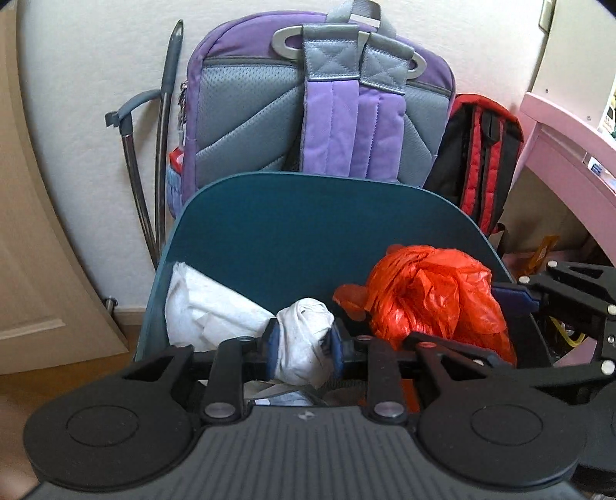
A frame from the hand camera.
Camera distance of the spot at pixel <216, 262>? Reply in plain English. The estimated depth of the spot at pixel <216, 262> from the camera is 223 millimetres.
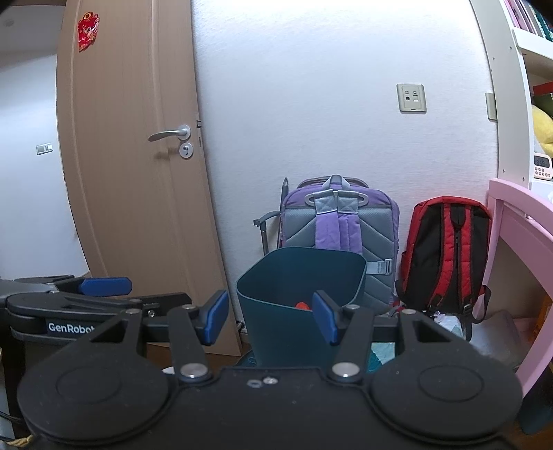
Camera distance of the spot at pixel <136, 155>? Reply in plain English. The estimated depth of the spot at pixel <136, 155> from the camera is 852 millimetres.
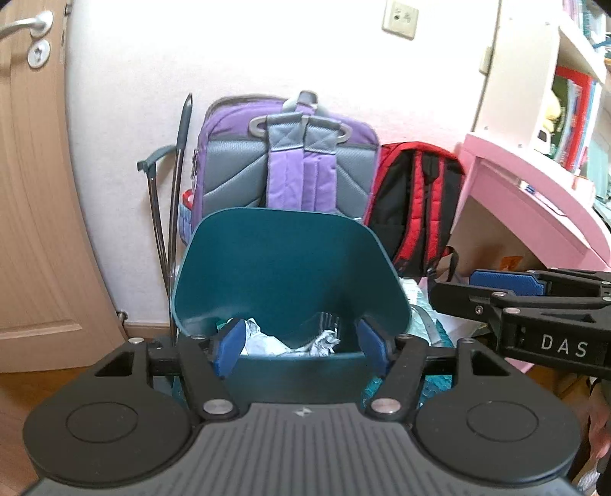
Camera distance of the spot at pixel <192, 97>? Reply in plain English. The estimated depth of the spot at pixel <192, 97> from the camera is 494 millimetres.
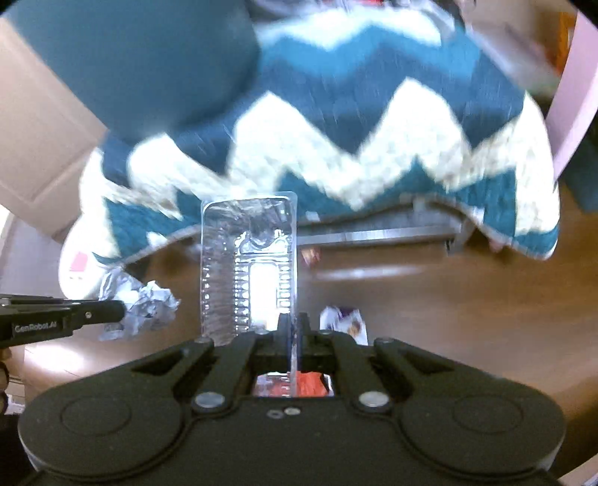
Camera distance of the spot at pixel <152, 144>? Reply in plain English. The estimated depth of the spot at pixel <152, 144> from the camera is 287 millimetres.
